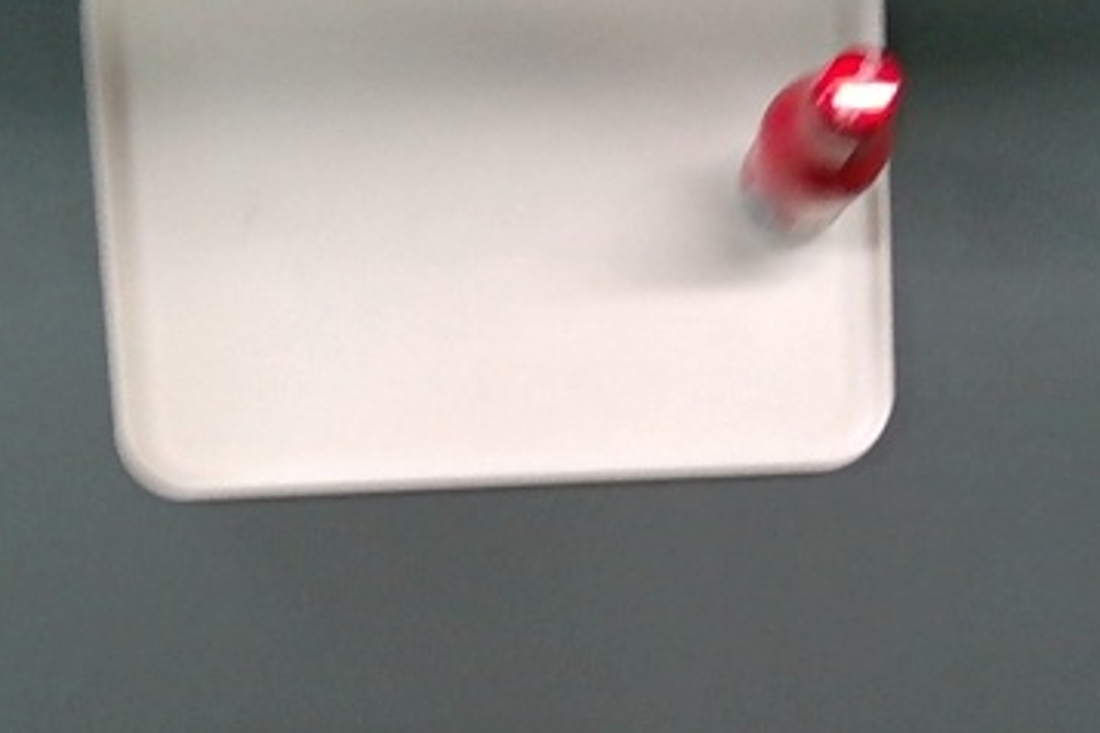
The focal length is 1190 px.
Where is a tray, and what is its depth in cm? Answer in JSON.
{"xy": [448, 220], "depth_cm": 57.5}
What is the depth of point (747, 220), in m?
0.57
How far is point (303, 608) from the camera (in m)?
0.59
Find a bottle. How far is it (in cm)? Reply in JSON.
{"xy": [824, 133], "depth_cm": 45.8}
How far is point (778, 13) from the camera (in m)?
0.56
